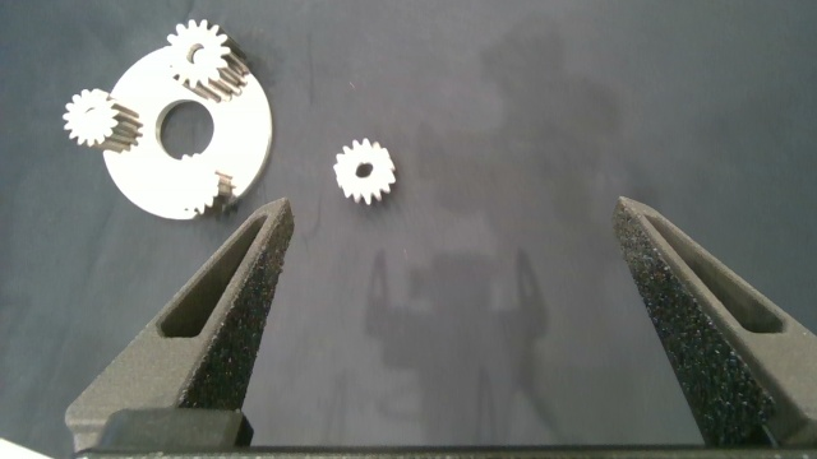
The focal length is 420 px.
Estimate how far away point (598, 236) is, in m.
0.305
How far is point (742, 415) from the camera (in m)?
0.073
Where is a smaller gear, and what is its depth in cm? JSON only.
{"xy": [364, 167], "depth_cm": 30.6}
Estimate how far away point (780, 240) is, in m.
0.295
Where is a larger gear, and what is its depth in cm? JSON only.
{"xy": [208, 65], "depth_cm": 30.1}
